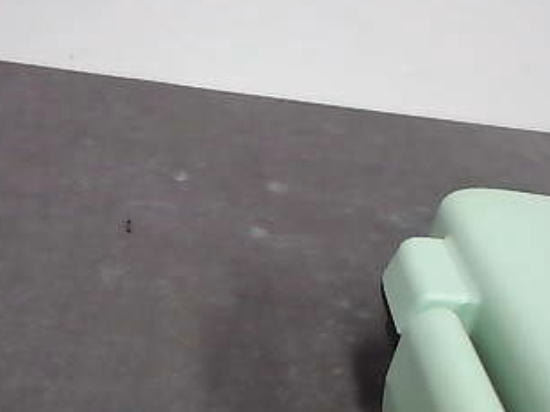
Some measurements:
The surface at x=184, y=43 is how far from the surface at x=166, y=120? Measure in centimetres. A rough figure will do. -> 10 cm.
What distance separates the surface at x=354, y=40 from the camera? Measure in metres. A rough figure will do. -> 0.71 m.
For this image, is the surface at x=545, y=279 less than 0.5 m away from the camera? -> Yes.
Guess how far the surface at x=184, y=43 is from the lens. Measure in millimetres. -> 698 mm.
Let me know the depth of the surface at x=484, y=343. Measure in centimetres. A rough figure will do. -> 27 cm.
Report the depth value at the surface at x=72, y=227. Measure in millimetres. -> 446 mm.
